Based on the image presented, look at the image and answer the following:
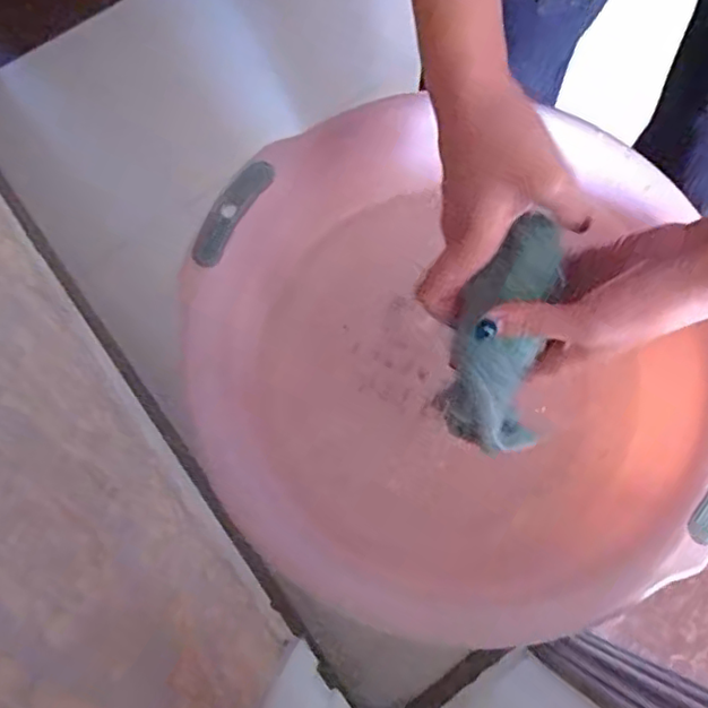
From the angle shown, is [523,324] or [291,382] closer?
[523,324]

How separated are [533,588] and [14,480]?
1.123 ft

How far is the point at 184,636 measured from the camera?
1.650ft

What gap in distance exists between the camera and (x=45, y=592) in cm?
35.0

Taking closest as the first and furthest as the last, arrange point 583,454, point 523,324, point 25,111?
point 523,324
point 583,454
point 25,111

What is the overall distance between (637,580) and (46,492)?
388 mm

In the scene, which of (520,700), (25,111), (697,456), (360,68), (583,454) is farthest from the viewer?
(360,68)

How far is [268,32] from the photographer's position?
132.2 cm

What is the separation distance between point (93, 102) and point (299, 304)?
2.904 feet

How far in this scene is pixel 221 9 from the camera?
127.8 cm

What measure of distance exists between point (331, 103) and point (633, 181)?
3.424ft

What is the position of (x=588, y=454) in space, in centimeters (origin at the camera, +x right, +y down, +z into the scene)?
(18.0, 7.7, 51.1)

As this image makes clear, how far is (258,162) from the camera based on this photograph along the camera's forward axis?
0.461 meters

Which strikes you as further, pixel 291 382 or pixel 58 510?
pixel 291 382

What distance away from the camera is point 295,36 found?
4.415 ft

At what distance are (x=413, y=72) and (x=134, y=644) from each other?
126.9 centimetres

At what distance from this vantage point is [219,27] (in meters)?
1.284

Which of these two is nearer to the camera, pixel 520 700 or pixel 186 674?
pixel 186 674

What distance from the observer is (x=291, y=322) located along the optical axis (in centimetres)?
52.7

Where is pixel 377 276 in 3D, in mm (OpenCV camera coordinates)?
(19, -63, 544)

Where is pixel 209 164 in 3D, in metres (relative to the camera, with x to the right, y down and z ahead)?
(-0.286, -0.375, 1.318)

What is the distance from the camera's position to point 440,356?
0.545 m

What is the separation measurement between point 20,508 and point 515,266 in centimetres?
32.3
